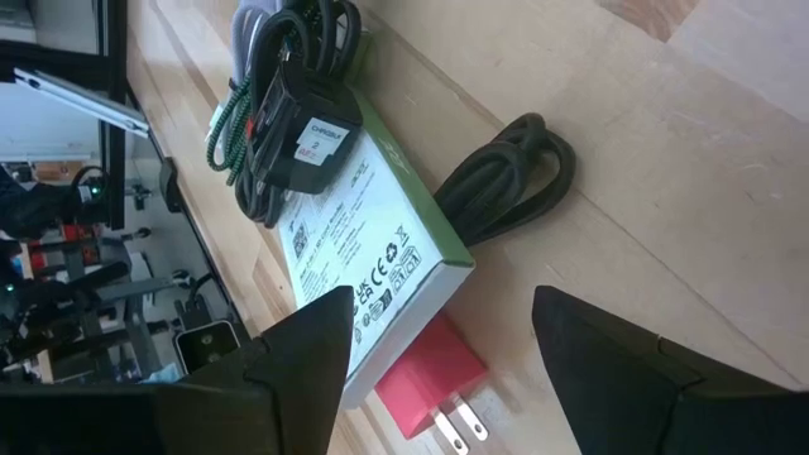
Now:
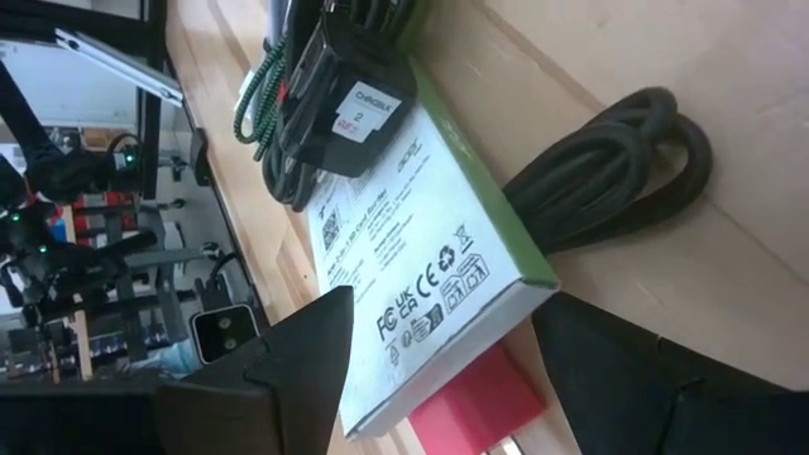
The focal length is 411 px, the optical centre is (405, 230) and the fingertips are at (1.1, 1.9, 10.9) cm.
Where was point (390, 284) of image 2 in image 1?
[351, 279]
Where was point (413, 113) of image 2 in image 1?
[361, 138]
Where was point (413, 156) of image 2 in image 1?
[363, 173]
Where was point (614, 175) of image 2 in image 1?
[506, 180]
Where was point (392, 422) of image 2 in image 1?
[361, 395]
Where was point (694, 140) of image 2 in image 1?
[561, 151]
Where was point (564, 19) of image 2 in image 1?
[471, 59]
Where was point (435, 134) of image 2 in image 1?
[378, 155]
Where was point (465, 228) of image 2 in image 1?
[403, 227]
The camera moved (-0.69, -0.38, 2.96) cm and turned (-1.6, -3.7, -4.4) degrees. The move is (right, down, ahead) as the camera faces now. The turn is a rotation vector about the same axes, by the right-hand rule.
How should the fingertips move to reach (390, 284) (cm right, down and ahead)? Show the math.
Same point in image 1: (351, 279)
Lens distortion: small
Without the rotation = (351, 279) rotated by (1.6, 3.7, 4.4) degrees = (375, 264)
Shift in y = 264 - 284 = -20 px
Pixels from centre = 264 - 230 = 34 px
Depth = (focal length * move down - pixels from centre * move ahead) / shift = (411 * (-0.38) - 34 * 2.96) / (-20) = (-156.18 - 100.64) / (-20) = -256.82 / (-20) = 12.8 cm
Right of the camera = (x - centre x) * depth / focal length = (390 - 405) * 12.8 / 411 = -0.5 cm
Down from the camera = (y - centre y) * depth / focal length = (284 - 230) * 12.8 / 411 = 1.7 cm
From the fingertips = (right, down, depth) - fingertips = (-0.5, 1.7, 12.8) - (1.1, 1.9, 10.9) = (-1.6, -0.2, 1.9) cm
Between the fingers? no
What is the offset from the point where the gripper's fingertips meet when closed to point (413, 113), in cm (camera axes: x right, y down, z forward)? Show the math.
Same point in image 1: (361, 138)
Lens distortion: small
Without the rotation = (361, 138) rotated by (1.6, 3.7, 4.4) degrees = (395, 124)
Shift in x = 395 - 413 = -18 px
Pixels from centre = 395 - 405 = -10 px
Depth = (focal length * move right - pixels from centre * move ahead) / shift = (411 * (-0.69) - (-10) * 2.96) / (-18) = (-283.59 - (-29.6)) / (-18) = -253.99 / (-18) = 14.1 cm
Right of the camera = (x - centre x) * depth / focal length = (413 - 405) * 14.1 / 411 = 0.3 cm
Down from the camera = (y - centre y) * depth / focal length = (113 - 230) * 14.1 / 411 = -4.0 cm
From the fingertips = (right, down, depth) - fingertips = (0.3, -4.0, 14.1) - (1.1, 1.9, 10.9) = (-0.8, -5.9, 3.2) cm
Between the fingers? no
